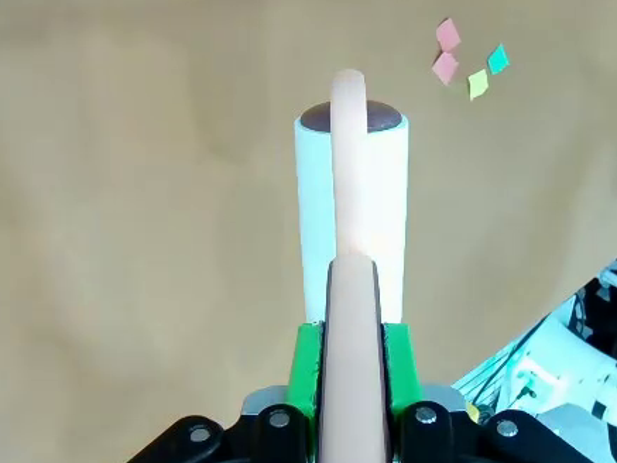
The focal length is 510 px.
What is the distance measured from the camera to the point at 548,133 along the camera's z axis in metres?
0.512

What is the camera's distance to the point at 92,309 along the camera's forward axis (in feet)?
0.985

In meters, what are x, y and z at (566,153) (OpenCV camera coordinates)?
(0.308, -0.093, 0.555)

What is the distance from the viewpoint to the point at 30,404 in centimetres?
29.4

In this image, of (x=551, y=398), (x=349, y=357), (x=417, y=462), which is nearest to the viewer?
(x=417, y=462)

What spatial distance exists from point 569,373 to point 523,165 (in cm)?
52.5

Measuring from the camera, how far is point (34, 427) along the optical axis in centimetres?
30.1

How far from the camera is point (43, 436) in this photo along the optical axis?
307 mm

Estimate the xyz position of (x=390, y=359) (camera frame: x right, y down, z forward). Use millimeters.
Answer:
(21, 34, 130)

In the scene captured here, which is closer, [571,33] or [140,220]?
[140,220]

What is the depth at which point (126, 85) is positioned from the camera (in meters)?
0.263

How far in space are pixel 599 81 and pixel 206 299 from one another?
0.524 m

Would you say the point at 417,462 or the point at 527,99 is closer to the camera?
the point at 417,462

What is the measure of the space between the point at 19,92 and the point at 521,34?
0.415 metres

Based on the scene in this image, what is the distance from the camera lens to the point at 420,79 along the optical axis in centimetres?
37.8

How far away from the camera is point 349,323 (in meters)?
0.133

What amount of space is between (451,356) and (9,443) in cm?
46.2

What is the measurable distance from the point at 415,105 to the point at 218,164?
16.7cm

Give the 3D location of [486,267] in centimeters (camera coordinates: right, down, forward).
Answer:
(19.4, 4.0, 53.7)

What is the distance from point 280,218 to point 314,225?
0.183 m

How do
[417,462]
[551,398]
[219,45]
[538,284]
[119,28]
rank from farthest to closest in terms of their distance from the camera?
[551,398] → [538,284] → [219,45] → [119,28] → [417,462]

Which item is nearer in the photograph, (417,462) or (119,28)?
(417,462)

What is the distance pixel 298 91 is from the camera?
12.76 inches
